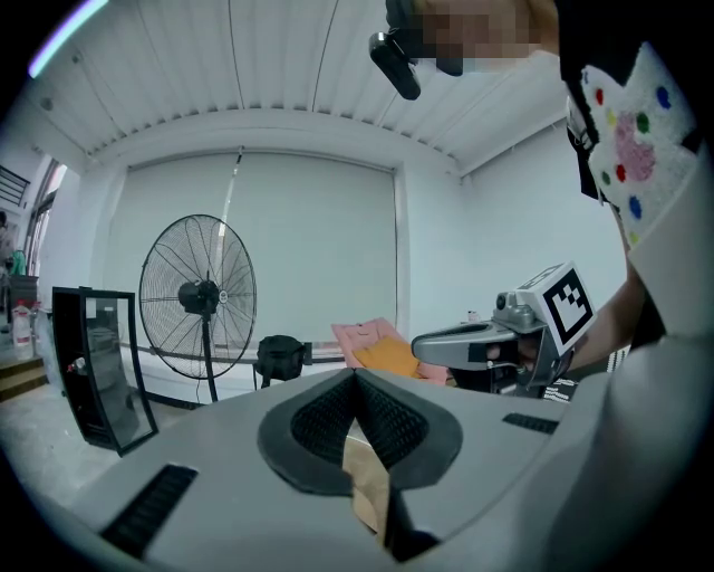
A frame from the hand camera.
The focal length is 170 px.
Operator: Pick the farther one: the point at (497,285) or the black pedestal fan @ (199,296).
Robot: The point at (497,285).
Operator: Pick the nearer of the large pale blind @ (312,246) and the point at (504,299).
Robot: The point at (504,299).
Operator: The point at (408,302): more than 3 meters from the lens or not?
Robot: No.
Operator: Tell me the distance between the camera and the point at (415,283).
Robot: Roughly 1.59 meters.
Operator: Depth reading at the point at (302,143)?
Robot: Roughly 1.43 meters.
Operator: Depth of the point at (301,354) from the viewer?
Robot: Roughly 1.32 meters.
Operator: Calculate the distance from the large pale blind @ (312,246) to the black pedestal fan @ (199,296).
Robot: Roughly 1.05 meters.
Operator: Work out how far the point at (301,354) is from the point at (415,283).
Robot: Roughly 1.23 meters.
